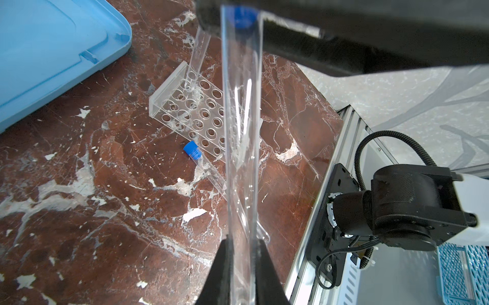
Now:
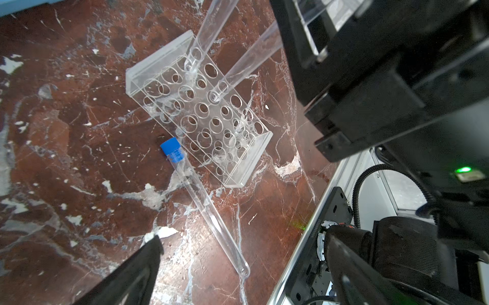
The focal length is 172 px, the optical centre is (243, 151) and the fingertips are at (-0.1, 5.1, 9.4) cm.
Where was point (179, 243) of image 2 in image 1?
[209, 220]
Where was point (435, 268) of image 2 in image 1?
[413, 195]
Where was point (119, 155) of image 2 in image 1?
[156, 160]
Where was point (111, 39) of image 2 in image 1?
[139, 83]
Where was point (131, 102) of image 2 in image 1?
[158, 123]
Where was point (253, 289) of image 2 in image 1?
[276, 255]
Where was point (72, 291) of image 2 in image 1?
[141, 256]
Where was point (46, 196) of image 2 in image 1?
[115, 193]
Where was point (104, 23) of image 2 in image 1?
[132, 74]
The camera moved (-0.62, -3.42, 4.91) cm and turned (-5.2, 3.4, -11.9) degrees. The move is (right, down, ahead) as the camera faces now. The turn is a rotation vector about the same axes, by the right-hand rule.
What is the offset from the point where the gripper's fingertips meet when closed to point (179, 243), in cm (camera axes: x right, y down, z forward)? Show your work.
Same point in image 1: (209, 220)
Lens distortion: small
Without the rotation = (209, 220) rotated by (5.2, -3.4, 11.9) degrees = (188, 194)
Parallax in y = 194 − 243 = -49 px
Pixels from centre = 194 − 151 = 43 px
Depth = (focal length × move down − pixels from centre × move ahead) ÷ parallax = (172 × (-3.42) − 43 × 4.91) ÷ (-49) = (-588.24 − 211.13) ÷ (-49) = -799.37 ÷ (-49) = 16.3 cm
Right of the camera ≈ -6.1 cm
Down from the camera ≈ 8.2 cm
From the fingertips = (right, down, depth) − fingertips = (-6.1, 8.2, 16.3) − (-0.1, 5.1, 9.4) = (-6.0, 3.1, 6.9) cm
Between the fingers? no
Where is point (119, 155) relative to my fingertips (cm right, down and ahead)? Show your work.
Same point in image 1: (156, 160)
Lens distortion: small
Without the rotation = (156, 160) rotated by (5.2, -3.4, 11.9) degrees = (144, 125)
Parallax in y = 125 − 155 = -30 px
Pixels from centre = 125 − 151 = -26 px
Depth = (focal length × move down − pixels from centre × move ahead) ÷ parallax = (172 × (-3.42) − (-26) × 4.91) ÷ (-30) = (-588.24 − (-127.66)) ÷ (-30) = -460.58 ÷ (-30) = 15.4 cm
Right of the camera = (x − centre x) × depth ÷ focal length = (119 − 243) × 15.4 ÷ 172 = -11.1 cm
Down from the camera = (y − centre y) × depth ÷ focal length = (155 − 151) × 15.4 ÷ 172 = 0.4 cm
From the fingertips = (right, down, depth) − fingertips = (-11.1, 0.4, 15.4) − (-0.1, 5.1, 9.4) = (-11.0, -4.7, 6.0) cm
Between the fingers? no
